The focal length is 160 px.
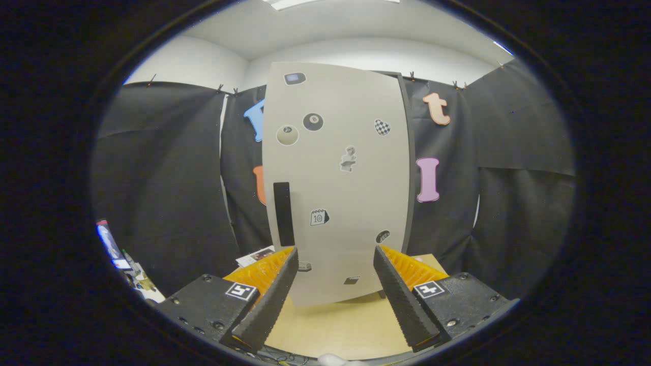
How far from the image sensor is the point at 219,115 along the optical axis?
0.854 m

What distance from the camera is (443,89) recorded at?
0.713m

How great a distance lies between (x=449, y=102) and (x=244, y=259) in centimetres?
161.1

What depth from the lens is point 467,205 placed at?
30.47 inches

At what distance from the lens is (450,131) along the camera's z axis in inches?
30.04

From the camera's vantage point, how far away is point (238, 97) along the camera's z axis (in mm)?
898

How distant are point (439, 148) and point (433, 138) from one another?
8.4 centimetres

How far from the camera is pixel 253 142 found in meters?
0.913

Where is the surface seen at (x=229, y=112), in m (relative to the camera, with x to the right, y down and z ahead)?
(-0.723, -0.597, 0.897)

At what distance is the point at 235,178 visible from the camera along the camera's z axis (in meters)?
0.916

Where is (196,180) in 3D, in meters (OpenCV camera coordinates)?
(-0.813, -0.033, 0.746)

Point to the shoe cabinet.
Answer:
(335, 183)

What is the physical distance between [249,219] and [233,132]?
67.1cm

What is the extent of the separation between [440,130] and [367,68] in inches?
27.83

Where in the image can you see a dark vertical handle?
[284, 213]

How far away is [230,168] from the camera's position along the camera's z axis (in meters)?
0.912
